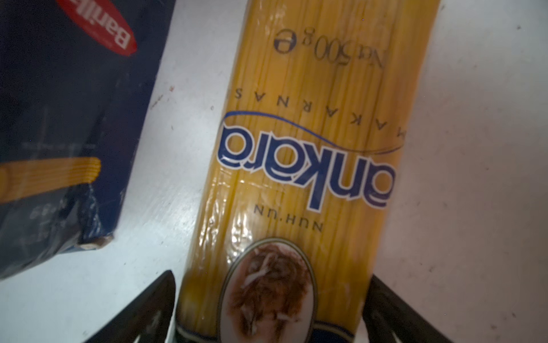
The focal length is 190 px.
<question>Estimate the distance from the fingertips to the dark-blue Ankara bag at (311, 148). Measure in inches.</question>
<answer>2.5 in</answer>
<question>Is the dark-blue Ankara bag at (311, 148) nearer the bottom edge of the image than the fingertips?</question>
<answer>no</answer>
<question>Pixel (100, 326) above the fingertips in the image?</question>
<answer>no</answer>
